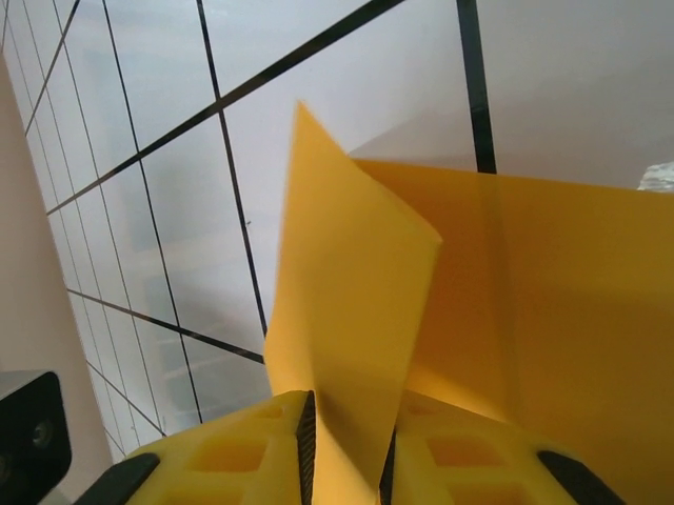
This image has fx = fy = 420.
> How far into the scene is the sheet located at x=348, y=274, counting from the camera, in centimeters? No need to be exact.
Somewhere near 9 centimeters.
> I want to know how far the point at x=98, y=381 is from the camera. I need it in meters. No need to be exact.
About 0.53 meters from the camera.
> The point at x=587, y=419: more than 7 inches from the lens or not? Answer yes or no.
No.
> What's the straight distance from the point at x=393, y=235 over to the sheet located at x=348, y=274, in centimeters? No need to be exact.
Straight line: 2 centimeters.
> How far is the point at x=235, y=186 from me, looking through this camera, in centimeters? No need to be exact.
The depth is 16 centimeters.
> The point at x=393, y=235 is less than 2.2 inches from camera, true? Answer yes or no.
No.
